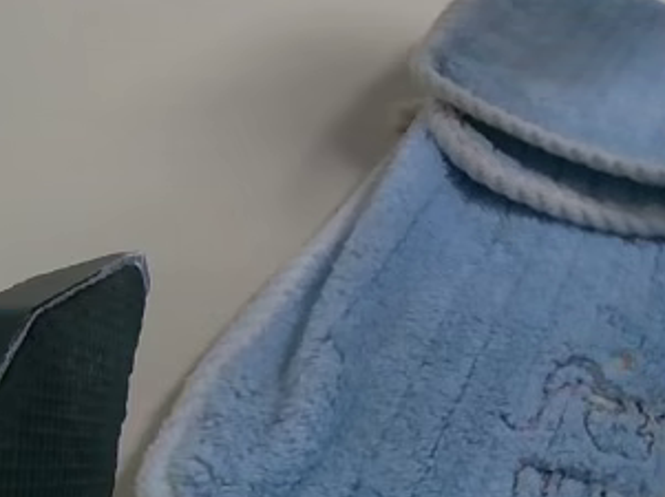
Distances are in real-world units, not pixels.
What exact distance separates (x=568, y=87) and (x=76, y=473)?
0.264 meters

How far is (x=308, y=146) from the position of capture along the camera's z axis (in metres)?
0.307

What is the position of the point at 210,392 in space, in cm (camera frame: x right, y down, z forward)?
(-2.7, 3.2, 19.9)

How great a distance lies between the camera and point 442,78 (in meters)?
0.300

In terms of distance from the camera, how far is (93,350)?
8.7 cm

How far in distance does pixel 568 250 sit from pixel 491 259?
0.027 m

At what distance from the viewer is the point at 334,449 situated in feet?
0.620

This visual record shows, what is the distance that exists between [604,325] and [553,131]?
74mm

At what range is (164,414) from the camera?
203 millimetres

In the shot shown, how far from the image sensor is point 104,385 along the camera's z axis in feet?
0.297

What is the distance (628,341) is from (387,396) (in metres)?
0.070

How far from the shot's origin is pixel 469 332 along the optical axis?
0.223m

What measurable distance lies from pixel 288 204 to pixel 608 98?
0.395 ft

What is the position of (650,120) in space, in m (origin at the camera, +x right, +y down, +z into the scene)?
(0.108, -0.044, 0.290)

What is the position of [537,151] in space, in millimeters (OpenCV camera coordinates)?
(67, -32, 280)

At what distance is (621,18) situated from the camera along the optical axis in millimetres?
360

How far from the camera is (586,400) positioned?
0.208 meters
